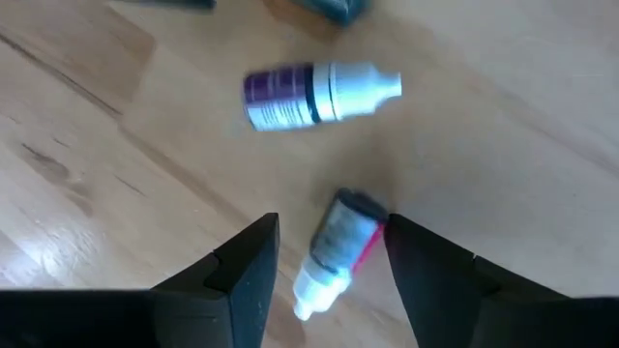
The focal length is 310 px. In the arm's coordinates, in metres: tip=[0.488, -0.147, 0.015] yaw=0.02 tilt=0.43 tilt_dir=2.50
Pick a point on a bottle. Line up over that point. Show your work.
Bottle: pixel (302, 96)
Going straight down, the gripper lands at: (340, 231)
Gap right in the image ≈ -0.005 m
Gap up in the image ≈ 0.043 m
Image right, in the arm's axes = (cos(yaw), sin(yaw)) = (cos(0.02), sin(0.02)) = (1.000, 0.020)
Image up, in the arm's axes = (-sin(yaw), cos(yaw)) = (-0.020, 1.000)
Move = gap right · image right + gap up · image up = -0.005 · (1.000, 0.020) + 0.043 · (-0.020, 1.000) = (-0.006, 0.043) m
Goal = tip + move = (0.488, -0.147) + (-0.006, 0.043) = (0.482, -0.104) m
Distance to move = √((-0.006)² + 0.043²) = 0.043 m
Already lined up (within 0.02 m)? 0.043 ≥ 0.02, so no
